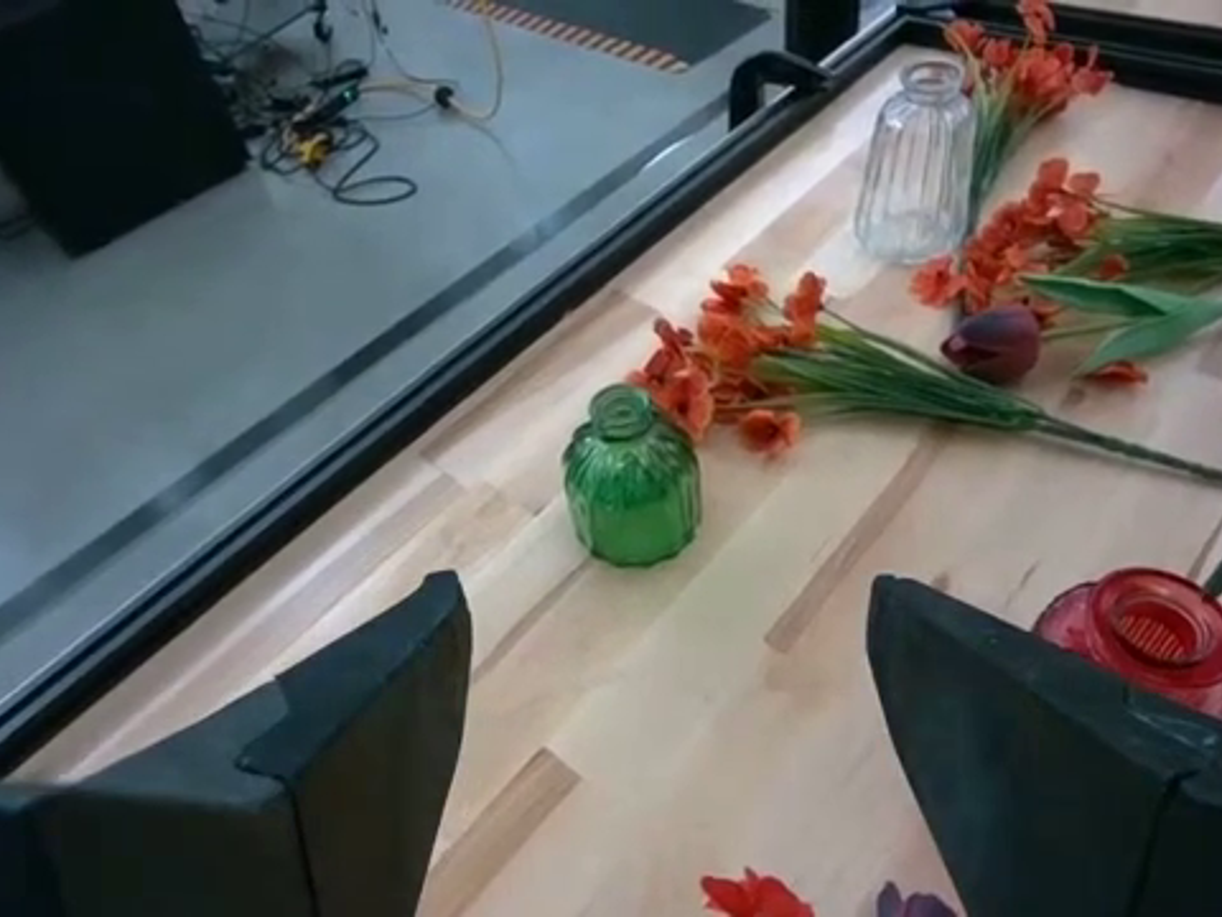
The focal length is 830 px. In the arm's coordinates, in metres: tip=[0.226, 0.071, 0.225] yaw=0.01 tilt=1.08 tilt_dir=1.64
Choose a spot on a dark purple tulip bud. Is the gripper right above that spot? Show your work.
Dark purple tulip bud: at (994, 342)
Spot straight below the gripper: below the picture
Error right in the picture ≈ 0.173 m
Error up in the picture ≈ 0.273 m
Picture right, in the arm's axes = (cos(yaw), sin(yaw)) = (cos(0.01), sin(0.01)) = (1.000, 0.010)
Picture up, in the arm's axes = (-sin(yaw), cos(yaw)) = (-0.010, 1.000)
Move = error right · picture right + error up · picture up = 0.173 · (1.000, 0.010) + 0.273 · (-0.010, 1.000) = (0.170, 0.275) m
New position = tip + move = (0.226, 0.071) + (0.170, 0.275) = (0.396, 0.346) m
Length of the move = √(0.170² + 0.275²) = 0.323 m
Lined up (within 0.02 m)? 0.323 ≥ 0.02, so no
